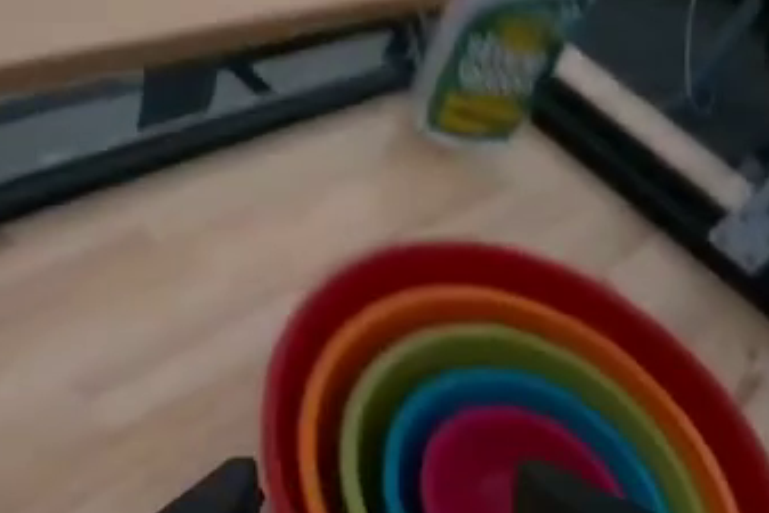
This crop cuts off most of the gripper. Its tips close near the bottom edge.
Q1. How far from the camera would you say the red bowl at pixel x=414, y=265 is?
A) 267 millimeters B) 560 millimeters C) 811 millimeters D) 387 millimeters
A1. D) 387 millimeters

Q2. Is the green bowl at pixel x=441, y=349 less than 480 millimeters from the gripper's fingertips?
A) No B) Yes
A2. B) Yes

Q3. What lateral offset separates the red bowl at pixel x=414, y=265 from the gripper's fingertips?
A) right: 31 millimeters B) left: 31 millimeters
A3. A) right: 31 millimeters

